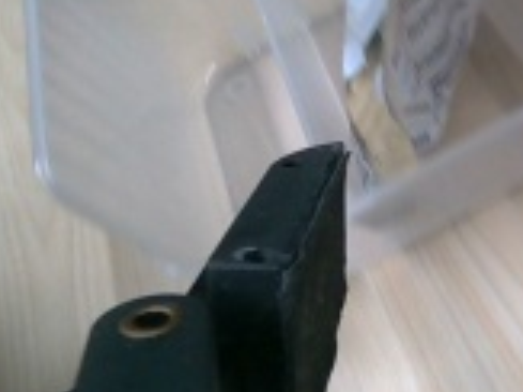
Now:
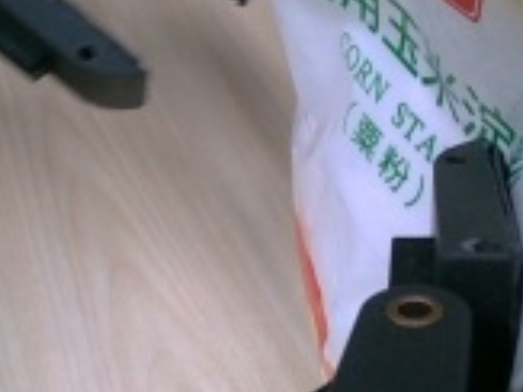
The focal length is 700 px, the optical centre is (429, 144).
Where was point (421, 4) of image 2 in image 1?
out of view
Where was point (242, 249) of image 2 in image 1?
out of view
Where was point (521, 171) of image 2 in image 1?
out of view
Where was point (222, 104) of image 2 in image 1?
out of view
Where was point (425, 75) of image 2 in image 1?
out of view
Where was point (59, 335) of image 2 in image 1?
out of view
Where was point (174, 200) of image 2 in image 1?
out of view
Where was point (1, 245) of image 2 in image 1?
out of view
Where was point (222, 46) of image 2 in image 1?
out of view
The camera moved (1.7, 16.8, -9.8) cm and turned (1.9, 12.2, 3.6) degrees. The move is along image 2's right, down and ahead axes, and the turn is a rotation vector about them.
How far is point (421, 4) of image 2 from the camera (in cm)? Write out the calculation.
Match in image 1: out of view, so can't triangulate
Estimated depth ≈ 12.1 cm
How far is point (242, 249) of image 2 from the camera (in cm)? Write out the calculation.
Match in image 1: out of view, so can't triangulate
Estimated depth ≈ 22.9 cm
